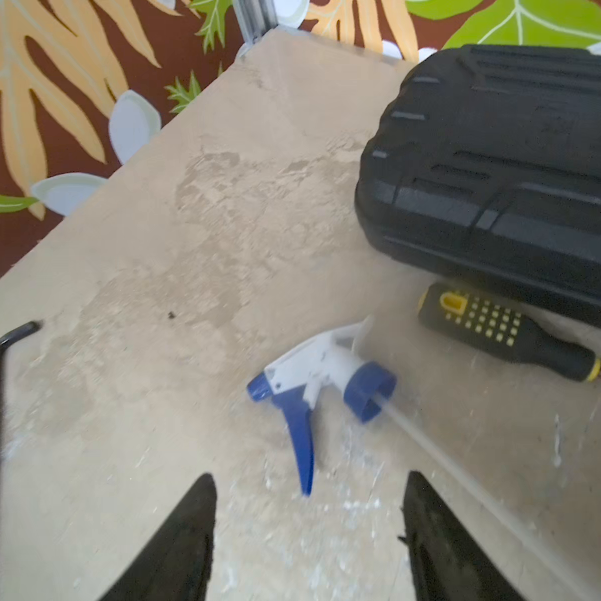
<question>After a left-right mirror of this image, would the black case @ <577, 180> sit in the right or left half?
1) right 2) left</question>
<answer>2</answer>
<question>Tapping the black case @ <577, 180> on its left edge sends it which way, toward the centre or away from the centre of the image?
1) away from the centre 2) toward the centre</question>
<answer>1</answer>
